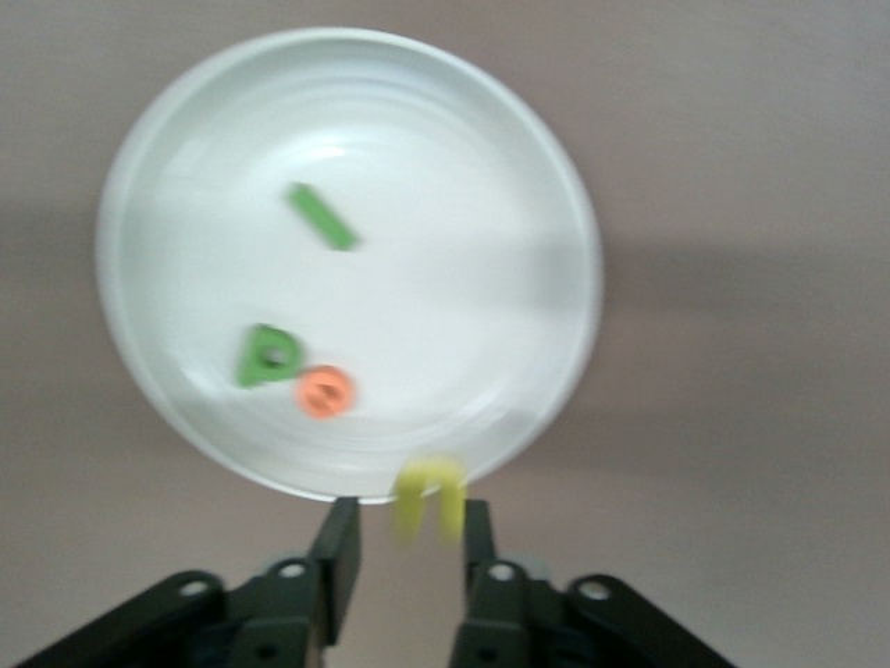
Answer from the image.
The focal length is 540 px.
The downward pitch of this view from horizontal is 70 deg.
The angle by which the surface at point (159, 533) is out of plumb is 90 deg.
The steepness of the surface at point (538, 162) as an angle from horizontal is 41 deg.
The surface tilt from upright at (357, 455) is 65 deg.
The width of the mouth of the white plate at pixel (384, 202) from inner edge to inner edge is 189 millimeters.
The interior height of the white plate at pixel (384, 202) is 21 millimeters.
